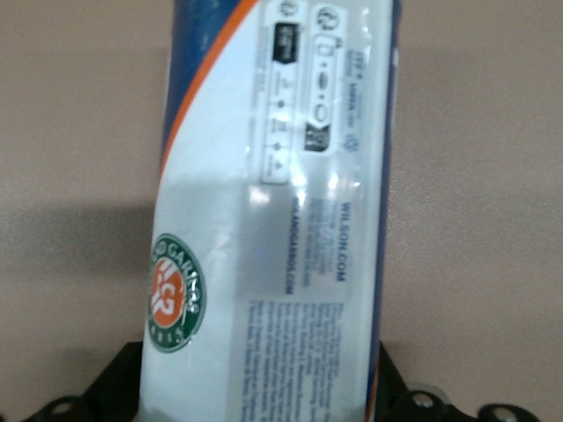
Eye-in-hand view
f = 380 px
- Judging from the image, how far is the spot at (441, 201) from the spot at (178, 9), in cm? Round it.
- 12 centimeters
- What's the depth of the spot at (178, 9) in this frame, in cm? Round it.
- About 10 centimeters from the camera.
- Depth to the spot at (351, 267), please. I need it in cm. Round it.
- 10 centimeters from the camera.
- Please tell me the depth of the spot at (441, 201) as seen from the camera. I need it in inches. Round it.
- 6 inches.
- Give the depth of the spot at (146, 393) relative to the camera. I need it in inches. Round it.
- It's 4 inches away.
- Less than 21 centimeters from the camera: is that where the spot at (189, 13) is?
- yes
